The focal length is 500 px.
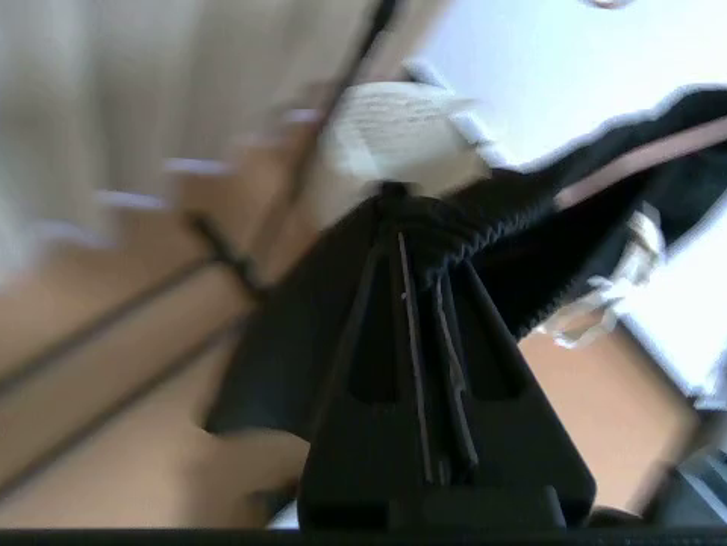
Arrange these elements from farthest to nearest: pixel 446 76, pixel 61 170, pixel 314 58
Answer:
1. pixel 446 76
2. pixel 314 58
3. pixel 61 170

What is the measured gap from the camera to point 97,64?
0.75 m

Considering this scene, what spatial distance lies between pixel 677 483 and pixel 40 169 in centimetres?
95.6

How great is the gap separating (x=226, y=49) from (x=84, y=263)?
55.6 cm

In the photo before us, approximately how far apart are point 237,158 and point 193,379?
62.9 cm

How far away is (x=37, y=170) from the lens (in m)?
0.81

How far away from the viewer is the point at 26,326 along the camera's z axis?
39.11 inches

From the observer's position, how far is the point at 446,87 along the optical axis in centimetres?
156.7

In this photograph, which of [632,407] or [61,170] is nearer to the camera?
[61,170]

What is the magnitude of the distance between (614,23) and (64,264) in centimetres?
139.7

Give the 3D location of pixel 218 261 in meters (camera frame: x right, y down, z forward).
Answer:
(-0.353, -0.028, 1.220)

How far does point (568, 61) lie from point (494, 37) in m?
0.22

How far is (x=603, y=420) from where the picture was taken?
1.44 m

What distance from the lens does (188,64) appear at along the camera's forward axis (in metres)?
0.88

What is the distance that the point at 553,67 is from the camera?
1336mm

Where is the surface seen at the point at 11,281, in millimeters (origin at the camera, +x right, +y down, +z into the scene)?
(-713, 17, 1016)

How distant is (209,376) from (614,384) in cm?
120.7

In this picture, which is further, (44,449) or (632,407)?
(632,407)

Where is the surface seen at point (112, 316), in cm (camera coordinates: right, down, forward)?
(-53.5, 9.2, 106.8)

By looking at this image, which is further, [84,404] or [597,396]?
[597,396]

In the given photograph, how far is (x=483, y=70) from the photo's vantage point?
1461 millimetres

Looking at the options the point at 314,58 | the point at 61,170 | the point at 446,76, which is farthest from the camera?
the point at 446,76

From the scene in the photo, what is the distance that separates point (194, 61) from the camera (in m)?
0.88
